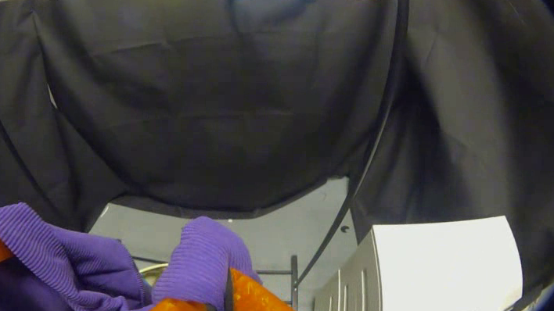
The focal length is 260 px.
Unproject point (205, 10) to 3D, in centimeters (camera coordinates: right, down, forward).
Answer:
(-24.4, -65.1, 79.9)

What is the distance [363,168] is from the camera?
45.2 cm

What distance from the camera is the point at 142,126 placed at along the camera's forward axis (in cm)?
99.4

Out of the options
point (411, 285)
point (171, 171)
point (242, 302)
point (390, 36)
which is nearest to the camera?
point (242, 302)

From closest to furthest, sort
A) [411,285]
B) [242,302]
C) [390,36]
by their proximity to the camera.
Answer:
[242,302]
[411,285]
[390,36]

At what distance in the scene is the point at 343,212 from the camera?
1.745 ft

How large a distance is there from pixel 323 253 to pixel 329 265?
0.07 m

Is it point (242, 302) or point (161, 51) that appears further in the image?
point (161, 51)

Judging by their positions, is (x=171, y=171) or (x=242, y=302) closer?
(x=242, y=302)

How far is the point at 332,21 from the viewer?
88.6cm

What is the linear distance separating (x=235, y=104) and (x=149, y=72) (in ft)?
1.31

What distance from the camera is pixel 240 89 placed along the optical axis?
97.9 centimetres

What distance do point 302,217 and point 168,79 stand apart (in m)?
0.91

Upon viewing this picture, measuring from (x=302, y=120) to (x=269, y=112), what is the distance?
0.500ft

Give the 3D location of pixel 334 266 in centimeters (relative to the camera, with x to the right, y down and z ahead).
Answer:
(26.1, 50.9, 92.8)

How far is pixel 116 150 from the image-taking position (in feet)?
3.40

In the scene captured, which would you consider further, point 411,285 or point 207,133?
point 207,133

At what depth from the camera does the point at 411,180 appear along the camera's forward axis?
103.5 cm

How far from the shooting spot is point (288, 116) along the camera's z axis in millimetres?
1067

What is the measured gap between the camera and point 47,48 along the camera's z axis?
663mm

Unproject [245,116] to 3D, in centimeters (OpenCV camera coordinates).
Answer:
(-13.0, -18.6, 103.8)

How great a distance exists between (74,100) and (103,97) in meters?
0.17

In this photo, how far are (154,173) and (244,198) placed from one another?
475 millimetres
